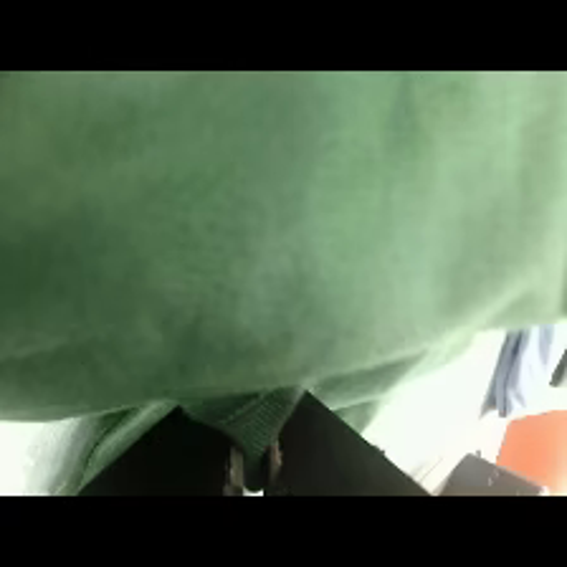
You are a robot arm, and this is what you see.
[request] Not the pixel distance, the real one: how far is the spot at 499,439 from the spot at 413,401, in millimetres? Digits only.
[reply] 355
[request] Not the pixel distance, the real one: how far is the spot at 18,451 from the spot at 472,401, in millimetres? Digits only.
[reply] 470
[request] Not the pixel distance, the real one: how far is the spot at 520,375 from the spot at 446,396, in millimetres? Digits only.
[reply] 173
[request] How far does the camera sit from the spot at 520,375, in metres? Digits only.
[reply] 0.610
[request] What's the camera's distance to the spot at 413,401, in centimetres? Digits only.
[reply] 41.6
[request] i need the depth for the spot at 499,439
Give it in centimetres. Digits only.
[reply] 71.0
